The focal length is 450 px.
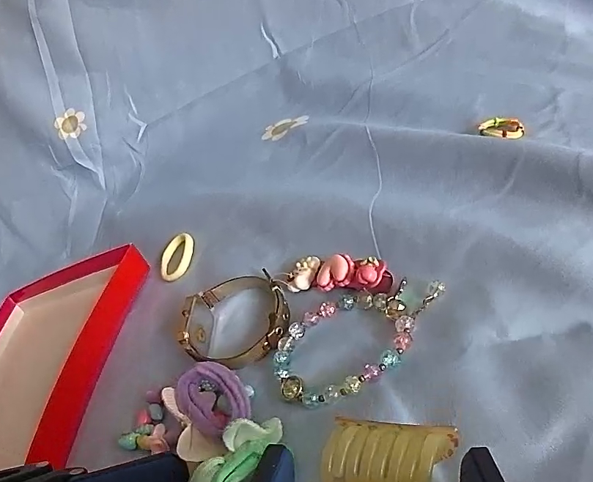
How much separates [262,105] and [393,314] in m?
0.335

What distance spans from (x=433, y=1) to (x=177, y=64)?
0.301m

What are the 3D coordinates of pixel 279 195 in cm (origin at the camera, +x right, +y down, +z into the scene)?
(-1.2, -3.1, 30.4)

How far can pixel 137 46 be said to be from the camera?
0.528 metres

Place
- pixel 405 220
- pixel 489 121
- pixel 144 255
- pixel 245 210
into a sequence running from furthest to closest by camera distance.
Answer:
pixel 144 255
pixel 245 210
pixel 489 121
pixel 405 220

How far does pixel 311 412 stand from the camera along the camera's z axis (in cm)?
17.5

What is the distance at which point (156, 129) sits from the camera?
0.529m

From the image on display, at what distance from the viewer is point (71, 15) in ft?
1.736

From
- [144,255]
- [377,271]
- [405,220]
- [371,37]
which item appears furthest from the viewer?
[371,37]

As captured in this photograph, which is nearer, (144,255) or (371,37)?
(144,255)

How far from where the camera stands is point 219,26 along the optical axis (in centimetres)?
49.6

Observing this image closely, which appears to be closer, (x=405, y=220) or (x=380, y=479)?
(x=380, y=479)

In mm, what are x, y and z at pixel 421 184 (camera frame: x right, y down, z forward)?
(68, -33, 245)

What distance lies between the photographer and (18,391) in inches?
12.71

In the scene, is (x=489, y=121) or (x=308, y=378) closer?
(x=308, y=378)

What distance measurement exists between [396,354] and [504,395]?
5.0cm

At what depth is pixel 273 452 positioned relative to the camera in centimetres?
10.9

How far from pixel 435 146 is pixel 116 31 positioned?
481 millimetres

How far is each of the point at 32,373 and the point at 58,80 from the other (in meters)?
0.417

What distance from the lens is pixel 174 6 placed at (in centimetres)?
50.7

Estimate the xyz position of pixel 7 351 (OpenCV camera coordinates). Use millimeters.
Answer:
(-306, 92, 391)

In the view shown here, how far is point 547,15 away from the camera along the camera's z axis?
0.334 m

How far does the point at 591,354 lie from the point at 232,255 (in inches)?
8.72
